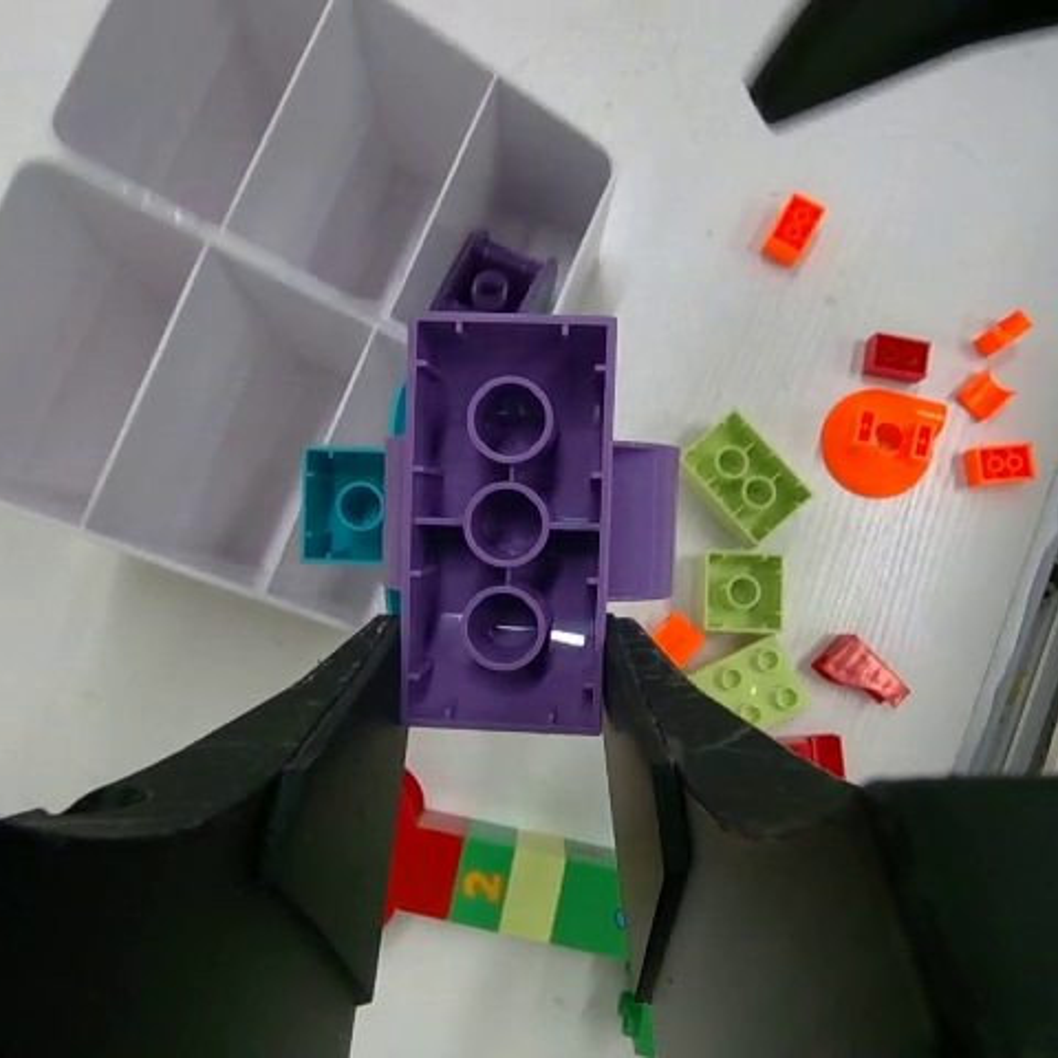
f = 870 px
From the camera's angle, does the lime green brick at x=737, y=472 head right if it's pushed away from the long purple lego brick at x=508, y=472?
Yes.
Is a right pan the correct fix for the lime green brick at x=737, y=472 being off-centre?
Yes.
To fix the centring error on the organiser at x=192, y=292, should the camera be rotated right or left?
Left.
